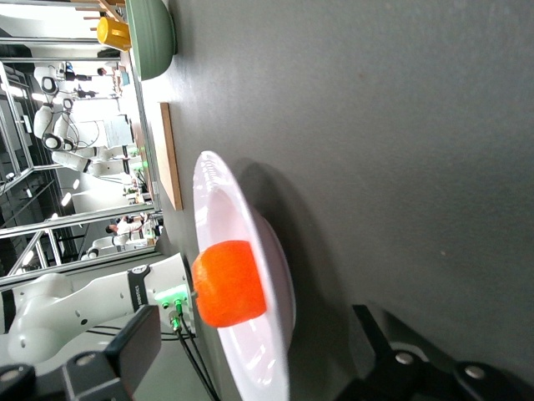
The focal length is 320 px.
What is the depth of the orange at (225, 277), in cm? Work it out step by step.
Actual span ≈ 5.9 cm
Edges: (217, 244), (237, 323)
Span in pixels = √((237 - 217)² + (323 - 244)²) = 81 px
Distance = focal length · actual span / span in pixels = 320 · 5.9 / 81 = 23.3 cm
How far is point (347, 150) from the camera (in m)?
0.142
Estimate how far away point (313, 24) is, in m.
0.150
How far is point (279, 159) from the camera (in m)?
0.209
